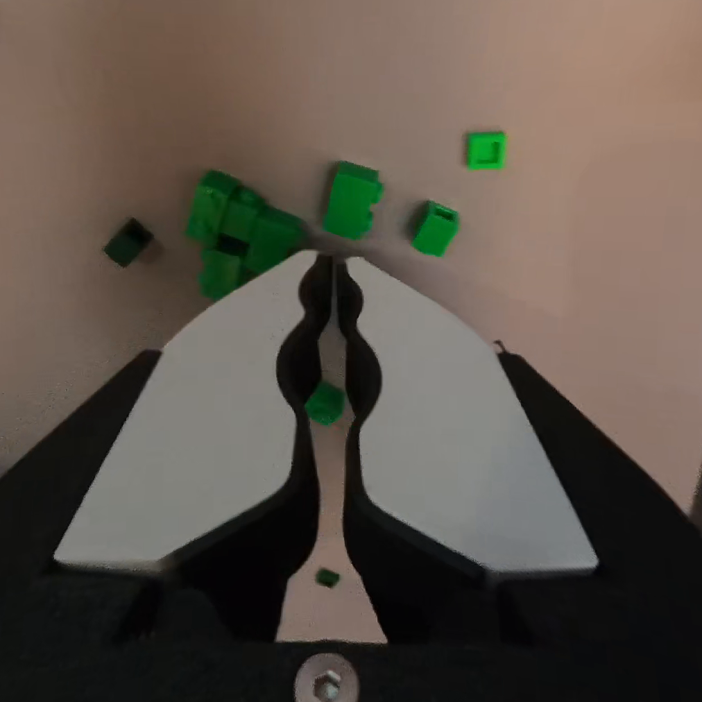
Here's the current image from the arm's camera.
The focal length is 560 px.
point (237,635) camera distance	0.263 meters
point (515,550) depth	0.068 meters
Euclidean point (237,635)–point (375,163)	0.224 meters
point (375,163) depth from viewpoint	0.132 meters
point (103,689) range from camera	0.051 meters
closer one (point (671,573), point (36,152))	point (671,573)
